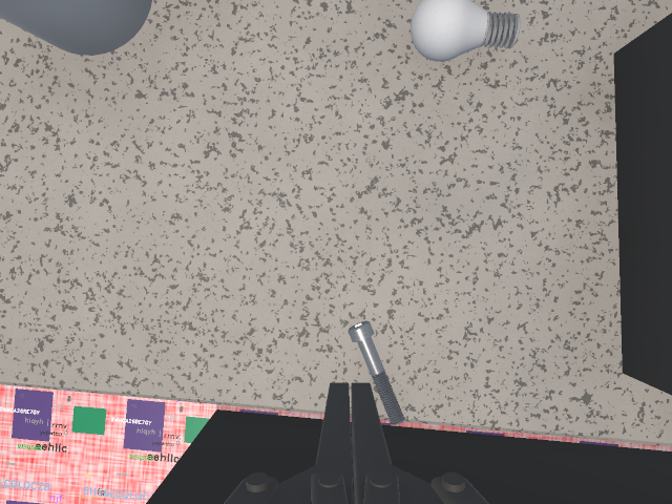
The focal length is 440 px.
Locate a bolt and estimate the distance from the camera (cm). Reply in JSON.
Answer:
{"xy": [377, 370], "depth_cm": 16.8}

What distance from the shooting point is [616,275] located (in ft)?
0.572

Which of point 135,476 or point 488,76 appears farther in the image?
point 135,476

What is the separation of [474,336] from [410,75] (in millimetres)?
107

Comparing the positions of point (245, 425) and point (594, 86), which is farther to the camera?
point (245, 425)

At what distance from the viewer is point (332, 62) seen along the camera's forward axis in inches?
6.87

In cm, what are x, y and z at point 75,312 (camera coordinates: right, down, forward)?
(-10.5, 2.4, 17.7)

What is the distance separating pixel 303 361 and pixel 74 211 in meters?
0.110

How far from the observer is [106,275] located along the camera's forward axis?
176mm

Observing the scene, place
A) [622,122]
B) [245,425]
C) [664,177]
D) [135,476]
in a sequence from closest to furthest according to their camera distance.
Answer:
[664,177]
[622,122]
[245,425]
[135,476]

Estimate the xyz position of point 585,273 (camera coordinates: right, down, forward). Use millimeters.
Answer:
(99, 9, 175)

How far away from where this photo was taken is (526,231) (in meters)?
0.175

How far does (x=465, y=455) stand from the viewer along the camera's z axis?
0.785m

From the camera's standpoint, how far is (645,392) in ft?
0.574

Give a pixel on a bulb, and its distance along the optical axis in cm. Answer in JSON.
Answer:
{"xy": [460, 28], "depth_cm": 15.2}

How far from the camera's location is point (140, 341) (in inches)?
6.95

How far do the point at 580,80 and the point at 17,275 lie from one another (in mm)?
238

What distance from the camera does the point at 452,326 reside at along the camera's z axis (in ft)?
0.575

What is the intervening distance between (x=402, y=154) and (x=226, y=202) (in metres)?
0.073
